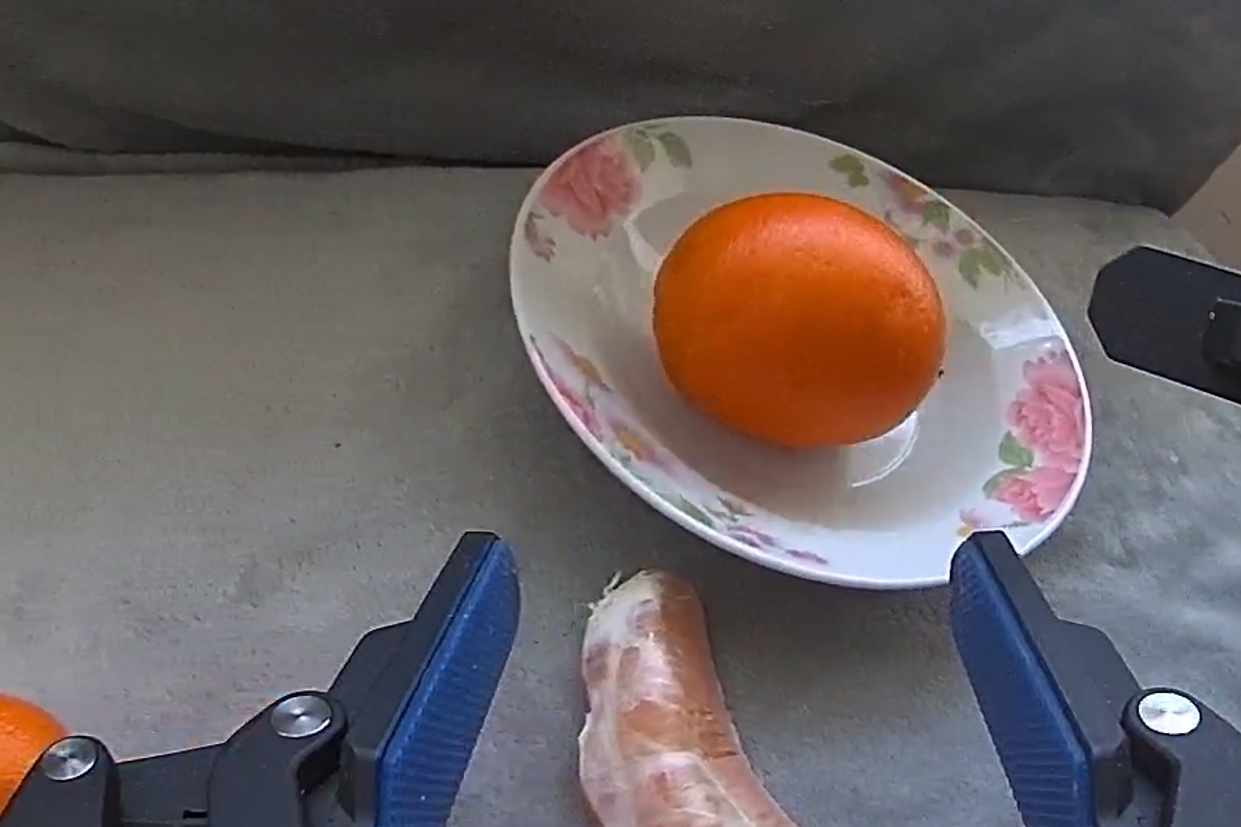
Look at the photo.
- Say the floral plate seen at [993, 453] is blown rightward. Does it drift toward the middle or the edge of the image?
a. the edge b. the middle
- a
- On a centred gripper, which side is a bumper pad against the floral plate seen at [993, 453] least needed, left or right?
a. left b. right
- a
